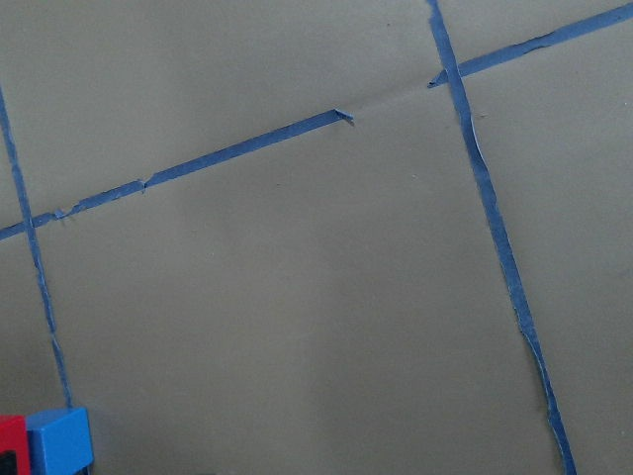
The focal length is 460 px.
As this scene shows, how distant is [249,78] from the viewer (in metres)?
0.375

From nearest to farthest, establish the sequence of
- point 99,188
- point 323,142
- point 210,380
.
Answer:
point 323,142 < point 210,380 < point 99,188

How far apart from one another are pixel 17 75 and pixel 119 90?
11.6cm

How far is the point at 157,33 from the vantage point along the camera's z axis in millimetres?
396

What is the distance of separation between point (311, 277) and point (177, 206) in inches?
5.19

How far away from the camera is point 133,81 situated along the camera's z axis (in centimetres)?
40.2

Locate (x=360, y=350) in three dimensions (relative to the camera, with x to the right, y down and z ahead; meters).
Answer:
(0.033, 0.088, 0.352)

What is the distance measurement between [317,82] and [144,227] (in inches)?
7.57

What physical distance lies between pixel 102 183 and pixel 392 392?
1.002 ft

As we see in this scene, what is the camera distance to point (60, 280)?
0.420 meters

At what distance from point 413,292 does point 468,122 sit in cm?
13.1

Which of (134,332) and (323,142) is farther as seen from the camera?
(134,332)

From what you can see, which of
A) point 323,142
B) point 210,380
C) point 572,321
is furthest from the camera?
point 210,380

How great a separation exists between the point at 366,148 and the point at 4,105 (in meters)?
0.353

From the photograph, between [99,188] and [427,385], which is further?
[99,188]

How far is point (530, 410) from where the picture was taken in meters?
0.322

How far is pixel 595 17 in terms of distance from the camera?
1.028 ft

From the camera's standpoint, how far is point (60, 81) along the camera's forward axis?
42.1 cm

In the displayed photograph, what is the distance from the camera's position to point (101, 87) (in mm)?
410

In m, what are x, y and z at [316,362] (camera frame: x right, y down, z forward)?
(-0.001, 0.100, 0.361)

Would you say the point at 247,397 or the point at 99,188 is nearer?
the point at 247,397

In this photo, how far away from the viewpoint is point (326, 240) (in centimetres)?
35.9

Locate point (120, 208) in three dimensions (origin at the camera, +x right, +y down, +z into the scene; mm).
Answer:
(-175, -25, 405)
